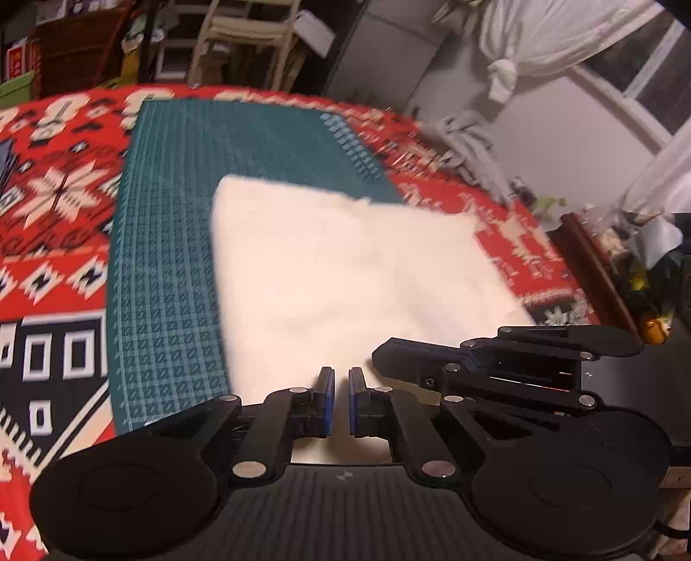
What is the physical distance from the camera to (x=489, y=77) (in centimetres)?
107.5

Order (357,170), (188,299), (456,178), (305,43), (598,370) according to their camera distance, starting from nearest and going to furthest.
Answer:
1. (598,370)
2. (188,299)
3. (357,170)
4. (456,178)
5. (305,43)

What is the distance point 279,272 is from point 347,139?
29.0 centimetres

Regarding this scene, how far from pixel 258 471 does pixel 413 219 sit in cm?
29.5

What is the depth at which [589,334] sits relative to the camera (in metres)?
0.132

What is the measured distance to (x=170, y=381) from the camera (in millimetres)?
163

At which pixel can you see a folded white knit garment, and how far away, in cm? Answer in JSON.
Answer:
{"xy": [346, 276], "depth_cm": 22.2}

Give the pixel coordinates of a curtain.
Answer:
(539, 47)

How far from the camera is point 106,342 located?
156 millimetres

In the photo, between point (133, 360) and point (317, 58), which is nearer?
point (133, 360)

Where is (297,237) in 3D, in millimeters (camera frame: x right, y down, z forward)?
(-33, -44, 217)

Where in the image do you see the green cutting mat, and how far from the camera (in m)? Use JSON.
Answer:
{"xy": [173, 259], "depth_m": 0.205}

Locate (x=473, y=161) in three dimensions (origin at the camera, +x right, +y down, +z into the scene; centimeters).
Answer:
(20.9, -22.9, 46.2)

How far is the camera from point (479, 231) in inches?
15.62

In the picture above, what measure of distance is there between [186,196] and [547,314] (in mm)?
422

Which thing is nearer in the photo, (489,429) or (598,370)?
(489,429)

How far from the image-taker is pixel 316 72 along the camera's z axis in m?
1.394

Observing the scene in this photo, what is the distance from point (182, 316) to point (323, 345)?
9.3cm

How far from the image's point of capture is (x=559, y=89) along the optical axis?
908 millimetres

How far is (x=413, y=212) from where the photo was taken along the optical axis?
32.4 cm
